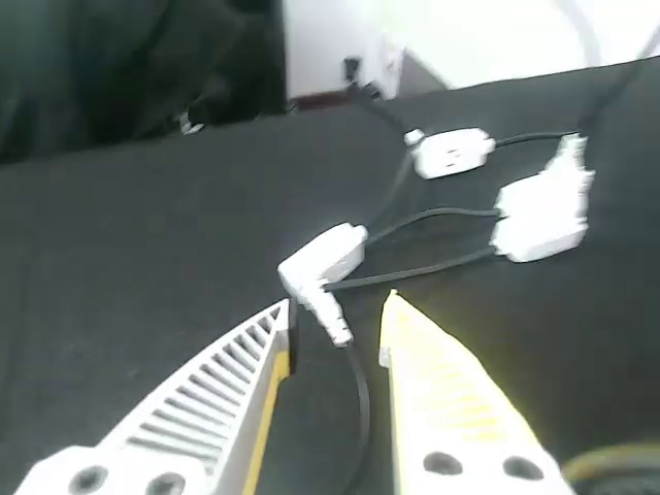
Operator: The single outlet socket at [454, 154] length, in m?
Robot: That's around 0.07 metres.
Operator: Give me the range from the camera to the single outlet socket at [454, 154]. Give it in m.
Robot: Approximately 0.37 metres.
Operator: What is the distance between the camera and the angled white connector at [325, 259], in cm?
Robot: It's roughly 29 centimetres from the lens.
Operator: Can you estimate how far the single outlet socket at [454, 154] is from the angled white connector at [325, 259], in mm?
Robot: I get 157 millimetres.
